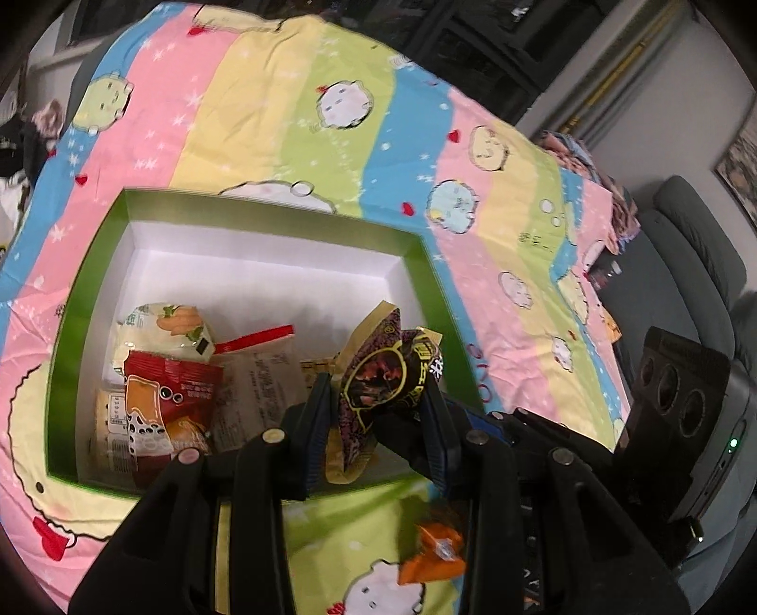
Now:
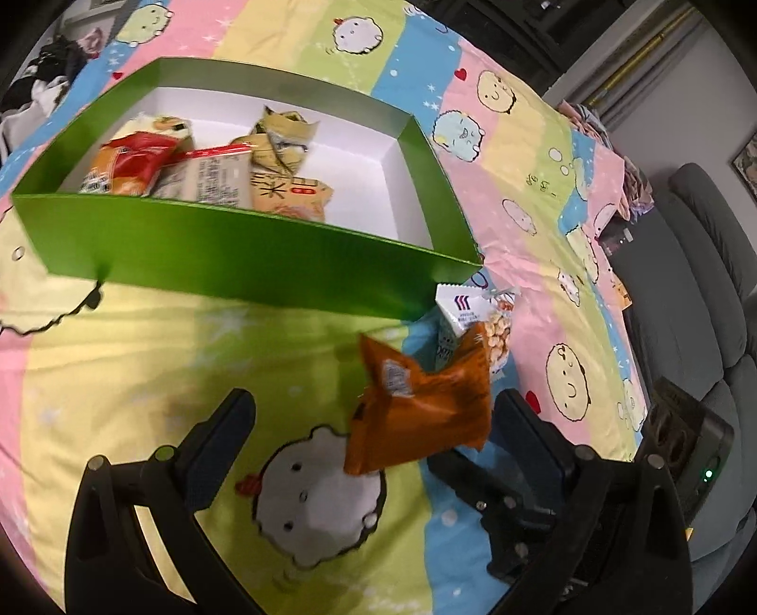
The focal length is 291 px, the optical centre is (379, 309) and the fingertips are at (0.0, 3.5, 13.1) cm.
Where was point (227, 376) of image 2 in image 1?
[299, 552]
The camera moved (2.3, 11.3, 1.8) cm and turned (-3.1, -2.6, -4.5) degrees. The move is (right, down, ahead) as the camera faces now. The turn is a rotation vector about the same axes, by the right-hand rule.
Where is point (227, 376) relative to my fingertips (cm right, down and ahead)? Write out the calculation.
Same point in image 1: (299, 552)
Lens distortion: too large to triangulate
Depth by eye ≈ 13.2 cm
Right of the camera ≈ -7.8 cm
Down from the camera ≈ 3.4 cm
From the fingertips = (right, down, depth) - fingertips = (-7.8, 3.4, 13.2) - (0.0, 3.5, 13.1) = (-7.8, -0.1, 0.1) cm
Between the fingers? no
